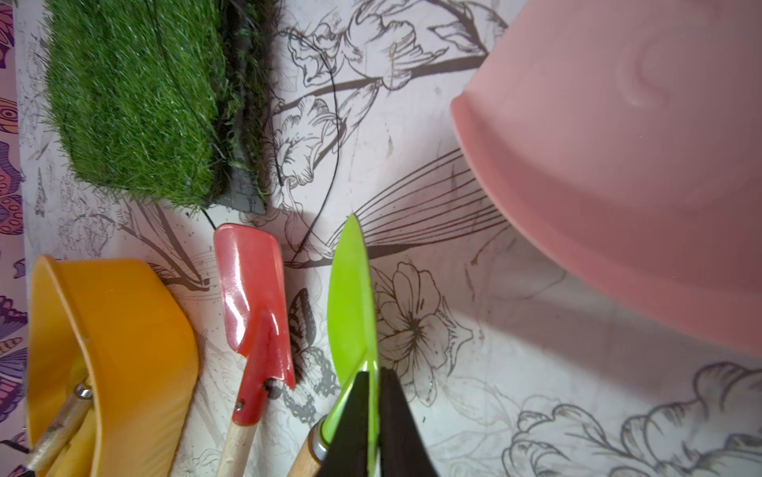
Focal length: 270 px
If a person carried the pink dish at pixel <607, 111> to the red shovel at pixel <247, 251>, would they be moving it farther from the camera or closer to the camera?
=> Farther
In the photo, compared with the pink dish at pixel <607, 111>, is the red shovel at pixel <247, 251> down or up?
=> Down
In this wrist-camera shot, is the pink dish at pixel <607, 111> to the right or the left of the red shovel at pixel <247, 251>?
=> Right
